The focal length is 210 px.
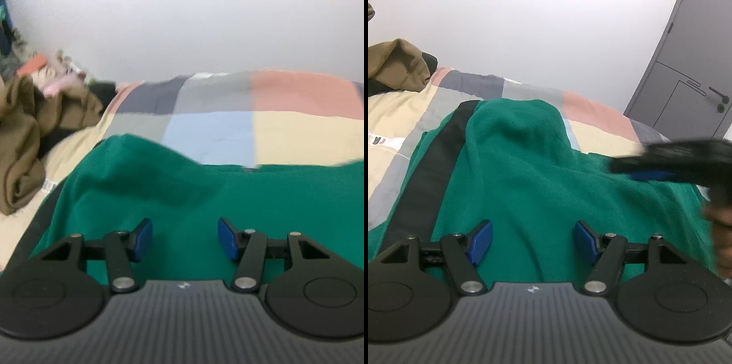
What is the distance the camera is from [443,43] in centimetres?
101.8

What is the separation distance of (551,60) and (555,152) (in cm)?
134.6

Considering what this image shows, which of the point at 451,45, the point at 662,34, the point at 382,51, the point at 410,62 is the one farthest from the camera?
the point at 662,34

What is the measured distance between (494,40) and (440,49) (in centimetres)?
36.7

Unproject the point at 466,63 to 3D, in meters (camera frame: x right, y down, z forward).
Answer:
(-0.545, -0.795, 1.167)

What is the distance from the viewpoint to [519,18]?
104.1cm

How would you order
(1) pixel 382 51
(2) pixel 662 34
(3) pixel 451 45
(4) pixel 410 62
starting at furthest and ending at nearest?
(2) pixel 662 34, (3) pixel 451 45, (4) pixel 410 62, (1) pixel 382 51

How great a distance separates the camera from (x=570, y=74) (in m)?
1.422

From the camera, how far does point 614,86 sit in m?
1.580

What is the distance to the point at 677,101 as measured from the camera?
51.11 inches

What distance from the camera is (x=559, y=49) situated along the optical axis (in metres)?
1.265

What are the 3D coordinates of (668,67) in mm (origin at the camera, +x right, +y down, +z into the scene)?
(983, -939, 1344)

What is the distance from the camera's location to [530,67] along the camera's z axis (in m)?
1.316

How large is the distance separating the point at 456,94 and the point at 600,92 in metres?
1.432

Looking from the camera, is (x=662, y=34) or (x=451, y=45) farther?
(x=662, y=34)

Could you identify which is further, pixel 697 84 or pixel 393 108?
pixel 697 84

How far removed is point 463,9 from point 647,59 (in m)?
1.479

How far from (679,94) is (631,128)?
1078 mm

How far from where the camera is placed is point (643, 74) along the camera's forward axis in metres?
1.548

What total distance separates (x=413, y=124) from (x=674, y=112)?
63.35 inches

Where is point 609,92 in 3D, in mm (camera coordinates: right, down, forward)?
(506, -742, 1606)

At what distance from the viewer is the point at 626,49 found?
135.0 centimetres
